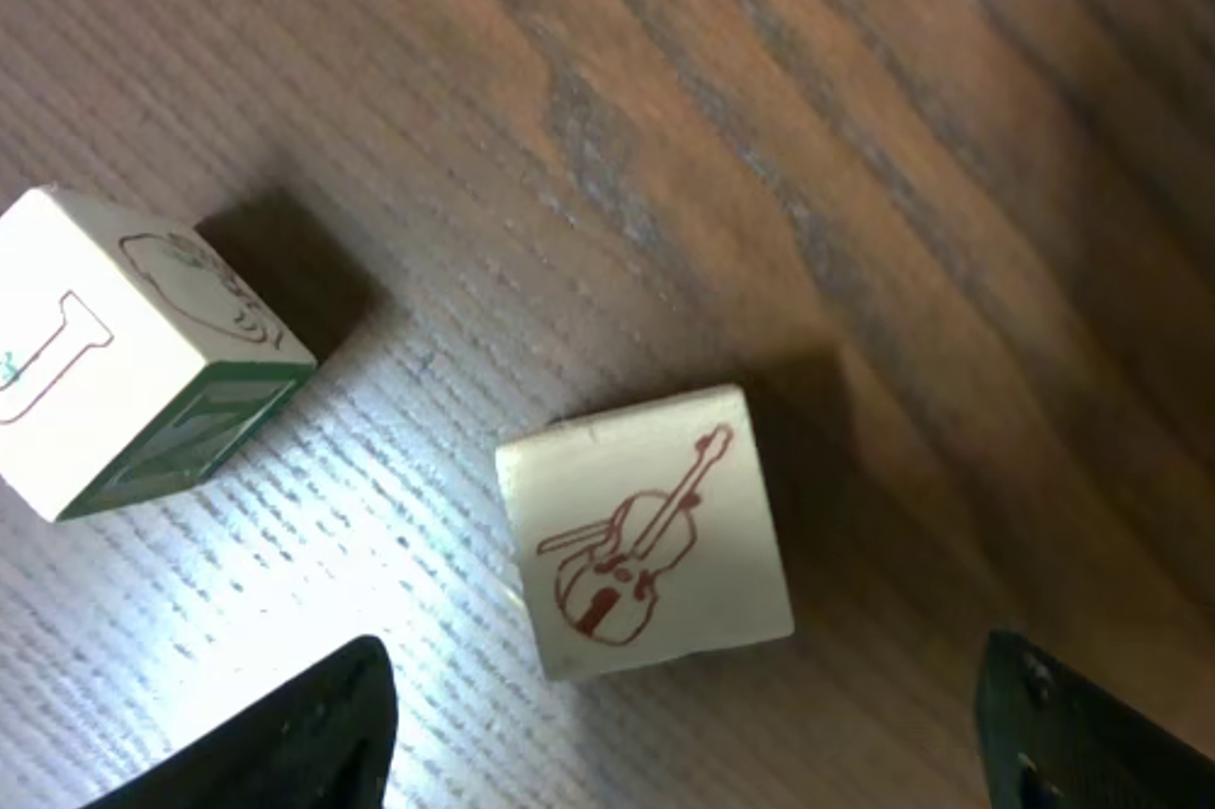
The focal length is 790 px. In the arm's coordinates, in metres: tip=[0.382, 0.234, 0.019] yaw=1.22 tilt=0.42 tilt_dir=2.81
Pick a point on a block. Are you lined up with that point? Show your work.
Block: pixel (103, 358)
Spot straight below the gripper: (672, 632)
Offset right in the image ≈ -0.068 m
Offset up in the image ≈ 0.041 m
Image right, in the arm's axes = (cos(yaw), sin(yaw)) = (cos(1.22), sin(1.22)) = (0.344, 0.939)
Image up, in the arm's axes = (-sin(yaw), cos(yaw)) = (-0.939, 0.344)
Move = offset right * image right + offset up * image up = -0.068 * (0.344, 0.939) + 0.041 * (-0.939, 0.344) = (-0.062, -0.050) m
Goal = tip + move = (0.382, 0.234) + (-0.062, -0.050) = (0.320, 0.184) m
Distance to move = sqrt((-0.062)^2 + (-0.050)^2) = 0.080 m
Lined up (within 0.02 m)? 0.080 >= 0.02, so no
